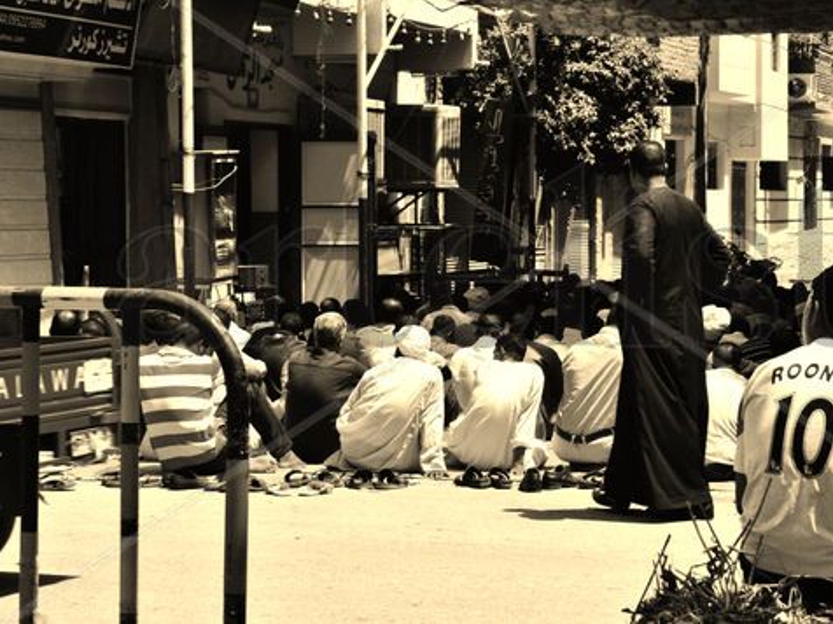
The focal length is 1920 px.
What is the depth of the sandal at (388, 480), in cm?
1130.5
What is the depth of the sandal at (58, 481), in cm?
1086.7
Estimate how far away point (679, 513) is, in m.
9.703
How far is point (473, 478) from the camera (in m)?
11.258
